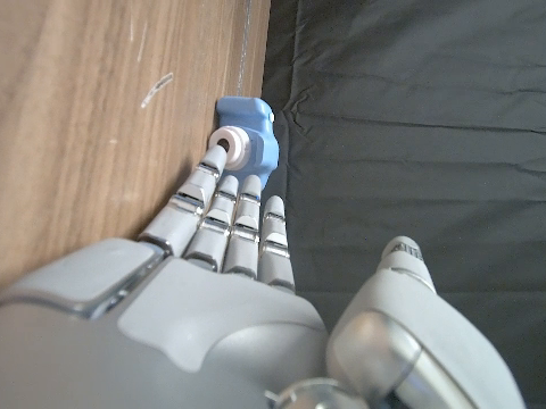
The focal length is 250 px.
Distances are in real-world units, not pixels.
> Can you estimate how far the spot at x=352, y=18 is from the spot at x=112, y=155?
89.5 cm
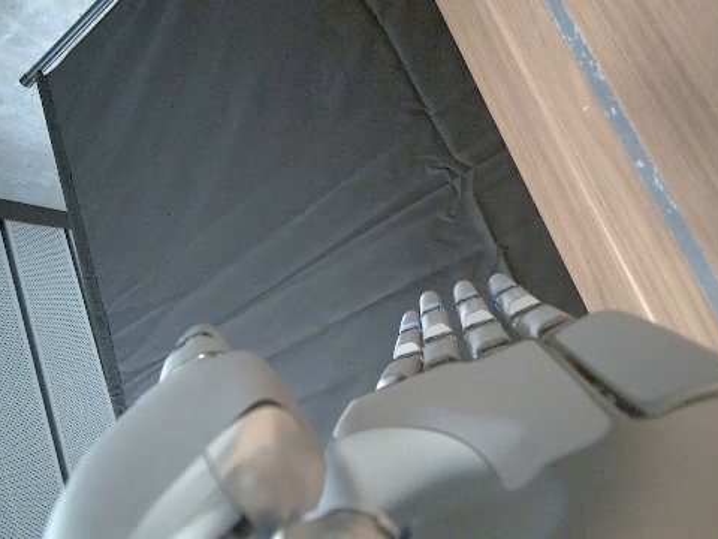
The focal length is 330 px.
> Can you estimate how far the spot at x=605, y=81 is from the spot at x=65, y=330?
151.8 cm
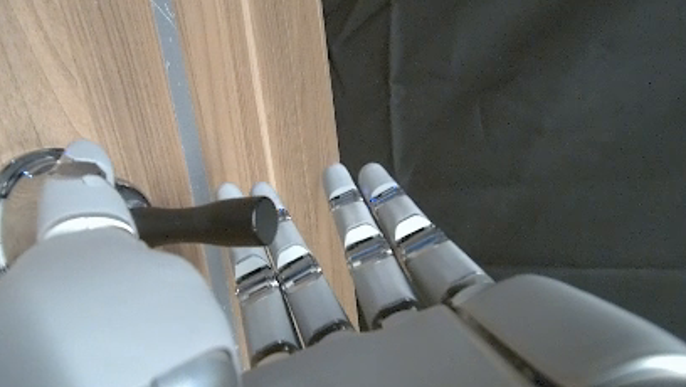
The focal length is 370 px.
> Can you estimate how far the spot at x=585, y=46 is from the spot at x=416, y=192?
19.9 cm
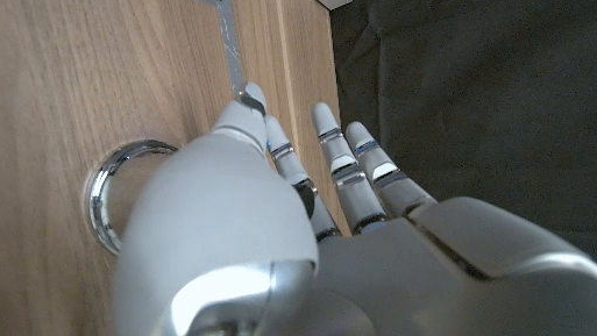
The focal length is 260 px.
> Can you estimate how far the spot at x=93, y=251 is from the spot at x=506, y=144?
47.9 cm
